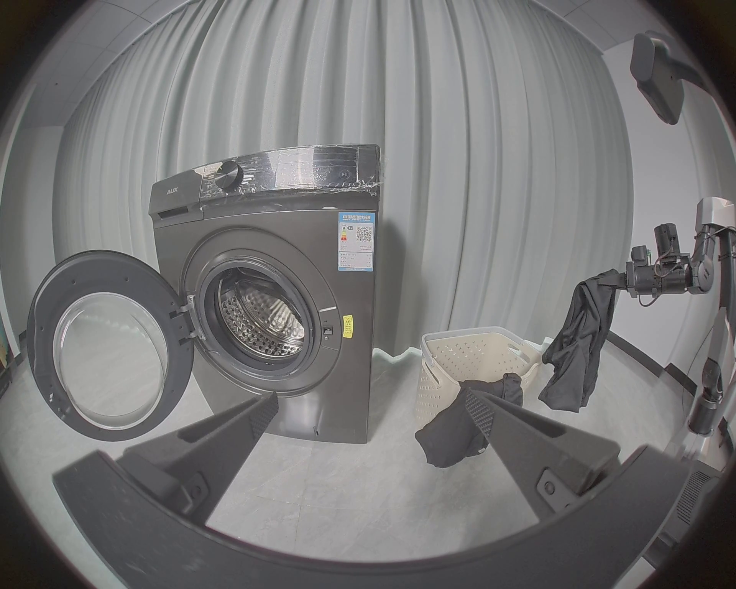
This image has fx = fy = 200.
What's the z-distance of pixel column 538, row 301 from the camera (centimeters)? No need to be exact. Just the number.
106
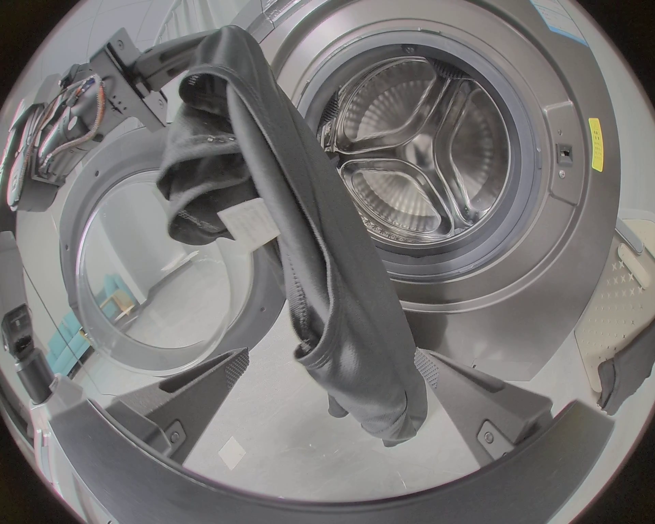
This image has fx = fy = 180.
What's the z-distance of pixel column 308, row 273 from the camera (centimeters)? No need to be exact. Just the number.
9
